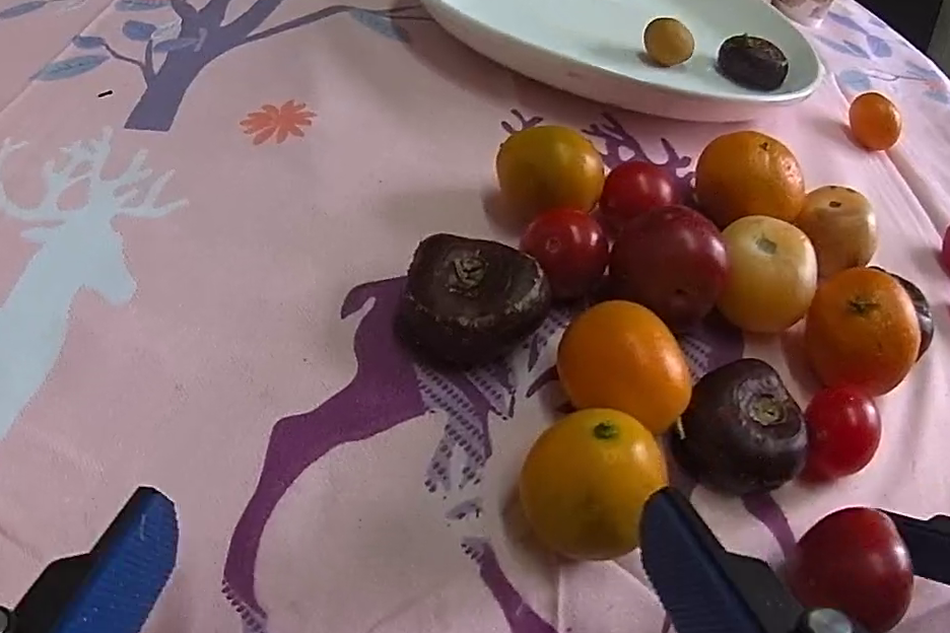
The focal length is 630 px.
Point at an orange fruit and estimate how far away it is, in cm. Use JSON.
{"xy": [621, 358], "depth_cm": 15.6}
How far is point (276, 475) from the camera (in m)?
0.16
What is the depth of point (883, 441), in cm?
17.5
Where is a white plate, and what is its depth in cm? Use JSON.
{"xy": [559, 5], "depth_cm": 35.7}
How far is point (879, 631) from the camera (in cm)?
11.7
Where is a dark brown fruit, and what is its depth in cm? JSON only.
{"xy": [469, 298], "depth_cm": 17.9}
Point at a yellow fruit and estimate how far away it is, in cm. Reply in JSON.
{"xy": [548, 165], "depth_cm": 20.2}
